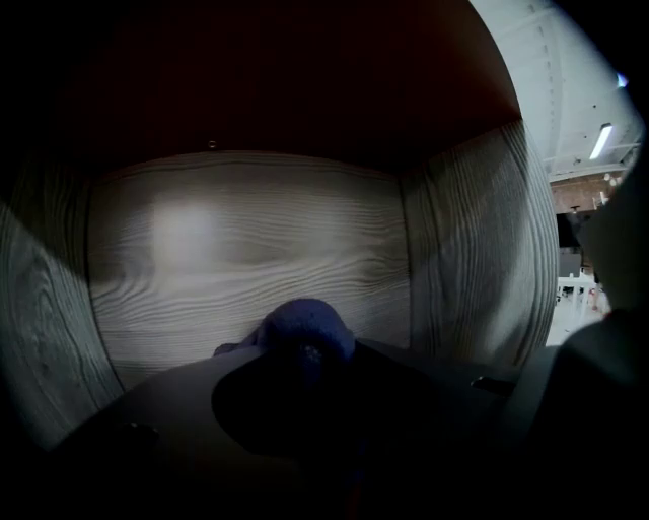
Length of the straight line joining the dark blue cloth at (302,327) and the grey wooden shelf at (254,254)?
5.7 centimeters
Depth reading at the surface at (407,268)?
15.6 centimeters
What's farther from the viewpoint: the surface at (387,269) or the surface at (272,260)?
The surface at (387,269)
